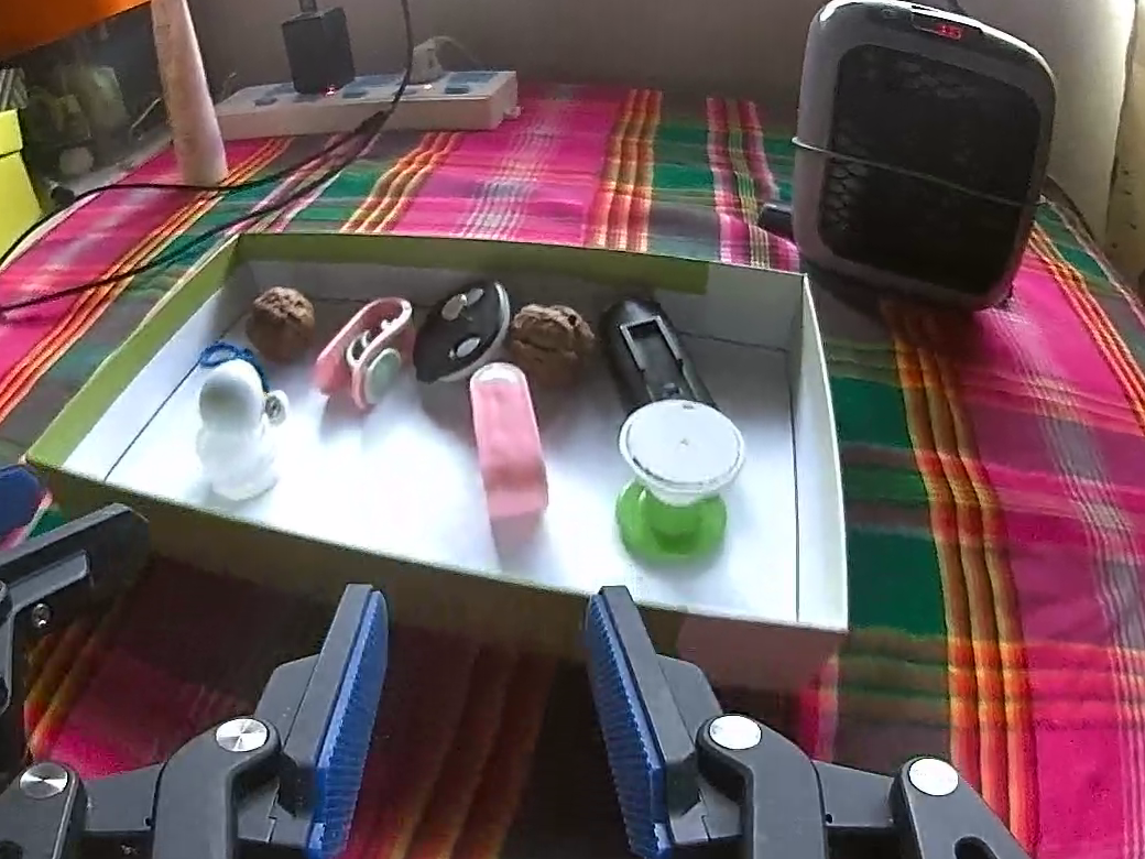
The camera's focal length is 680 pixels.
- If a cloth is pulled across the picture starting from the right edge, which gets covered first: the white round lid or the pink clip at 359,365?
- the white round lid
- Is the pink clip the wrong answer to 'which is more to the right in this image, the pink clip or the white round lid?'
- yes
- Looking at this photo's reflection in a mirror, which side of the picture is the green-rimmed white box at 377,493 on, left or right?
- right
- As a diptych made by cutting this image in two, which panel shows the part of the green-rimmed white box at 377,493, right or left?
- left
